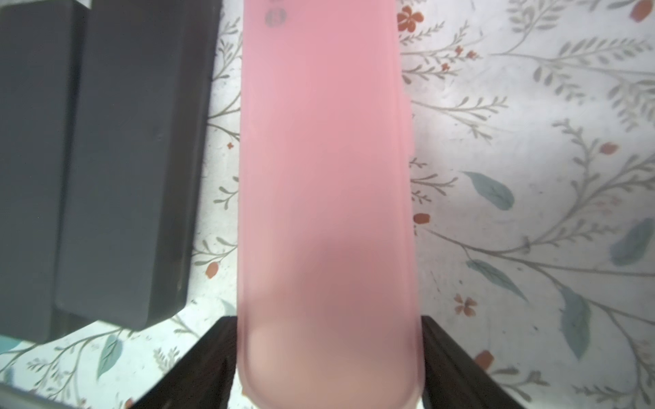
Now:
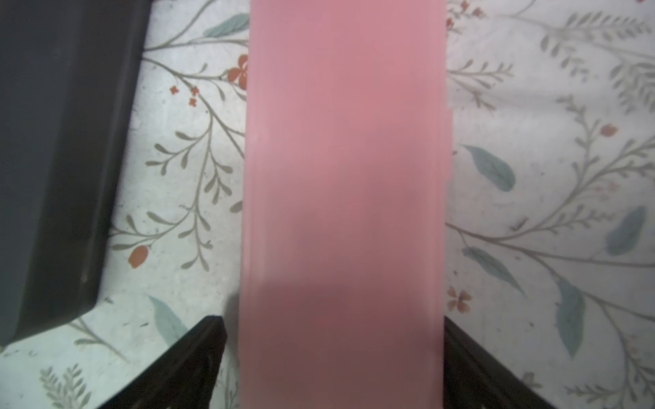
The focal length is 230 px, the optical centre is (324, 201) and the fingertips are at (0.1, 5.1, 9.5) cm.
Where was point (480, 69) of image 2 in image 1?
[476, 104]
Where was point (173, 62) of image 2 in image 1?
[228, 124]
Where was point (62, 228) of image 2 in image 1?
[167, 253]
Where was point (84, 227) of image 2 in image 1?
[178, 251]
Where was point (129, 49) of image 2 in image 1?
[199, 120]
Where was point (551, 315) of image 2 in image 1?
[555, 320]
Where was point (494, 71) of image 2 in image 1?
[489, 105]
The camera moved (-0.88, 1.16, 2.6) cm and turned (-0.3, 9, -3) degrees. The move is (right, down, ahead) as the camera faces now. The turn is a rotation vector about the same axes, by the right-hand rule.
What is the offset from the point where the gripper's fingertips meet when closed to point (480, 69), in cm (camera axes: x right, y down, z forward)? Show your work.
Match in image 1: (476, 104)
Lens distortion: small
Without the rotation = (476, 104) rotated by (0.3, -9, 3) degrees = (433, 117)
Shift in y = 117 - 69 = 48 px
Pixels from centre = 117 - 201 = -84 px
Depth = (focal length * move down - pixels from centre * move ahead) / shift = (230 * 1.16 - (-84) * 2.6) / 48 = (266.8 - (-218.4)) / 48 = 485.2 / 48 = 10.1 cm
Right of the camera ~ 6.9 cm
Down from the camera ~ -5.5 cm
Offset = (right, down, depth) - fingertips = (6.9, -5.5, 10.1) - (0.1, 5.1, 9.5) = (6.8, -10.6, 0.6) cm
Between the fingers? no
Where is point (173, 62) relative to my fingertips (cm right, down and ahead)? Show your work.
Match in image 1: (228, 124)
Lens distortion: small
Without the rotation = (228, 124) rotated by (0.3, -9, 3) degrees = (187, 110)
Shift in y = 110 - 62 = 48 px
Pixels from centre = 110 - 201 = -91 px
Depth = (focal length * move down - pixels from centre * move ahead) / shift = (230 * 1.16 - (-91) * 2.6) / 48 = (266.8 - (-236.6)) / 48 = 503.4 / 48 = 10.5 cm
Right of the camera ~ -6.9 cm
Down from the camera ~ -6.0 cm
Offset = (right, down, depth) - fingertips = (-6.9, -6.0, 10.5) - (0.1, 5.1, 9.5) = (-7.0, -11.1, 1.0) cm
Between the fingers? no
